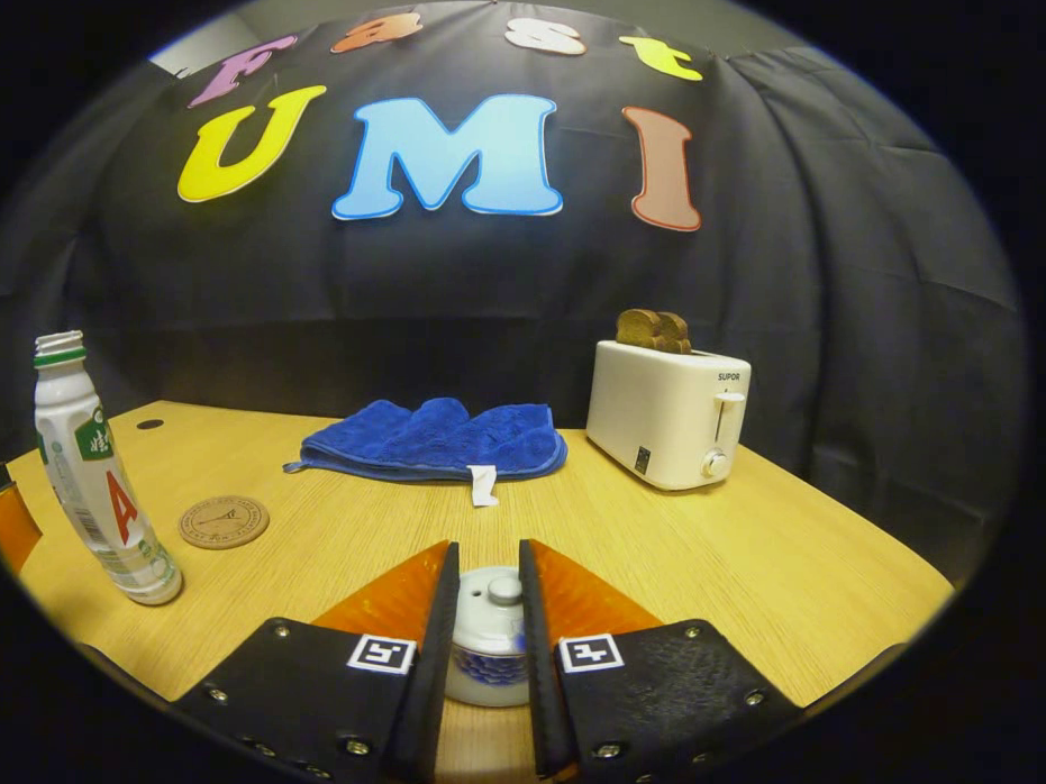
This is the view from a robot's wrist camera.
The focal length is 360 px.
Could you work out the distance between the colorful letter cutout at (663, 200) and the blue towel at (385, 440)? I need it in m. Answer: 0.689
